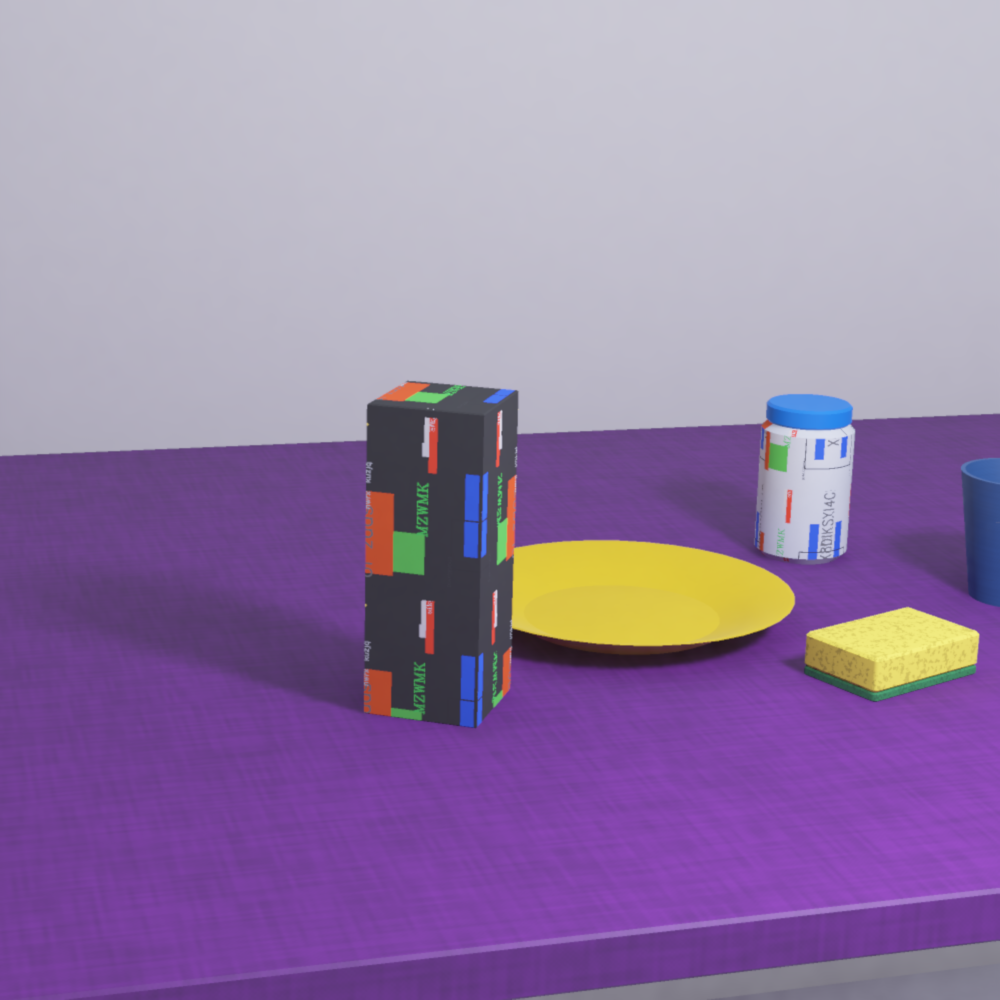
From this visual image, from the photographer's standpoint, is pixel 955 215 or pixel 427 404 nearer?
pixel 427 404

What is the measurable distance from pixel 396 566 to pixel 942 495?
0.725 metres

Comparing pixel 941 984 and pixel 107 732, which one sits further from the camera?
pixel 941 984

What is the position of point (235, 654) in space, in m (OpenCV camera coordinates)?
(-0.174, 0.102, 1.364)

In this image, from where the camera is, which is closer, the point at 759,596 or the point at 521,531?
the point at 759,596

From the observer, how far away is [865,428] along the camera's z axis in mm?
2048

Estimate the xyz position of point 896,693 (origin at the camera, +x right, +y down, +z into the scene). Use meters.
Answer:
(0.252, 0.123, 1.319)

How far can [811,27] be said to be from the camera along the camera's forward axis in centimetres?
196.3

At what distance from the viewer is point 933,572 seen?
62.36 inches

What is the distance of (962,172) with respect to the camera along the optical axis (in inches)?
80.59

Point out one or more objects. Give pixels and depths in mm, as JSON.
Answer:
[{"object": "sponge", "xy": [891, 654], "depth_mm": 1310}, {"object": "plate", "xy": [640, 596], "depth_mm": 1494}]

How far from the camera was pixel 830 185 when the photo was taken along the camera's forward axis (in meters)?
2.011

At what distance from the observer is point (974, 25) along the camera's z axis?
201.0 centimetres

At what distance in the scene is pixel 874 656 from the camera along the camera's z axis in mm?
1305

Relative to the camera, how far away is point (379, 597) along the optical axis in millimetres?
1245

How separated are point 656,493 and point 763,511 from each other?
0.657 feet

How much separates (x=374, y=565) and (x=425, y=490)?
0.192 ft

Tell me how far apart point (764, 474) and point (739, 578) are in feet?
0.411
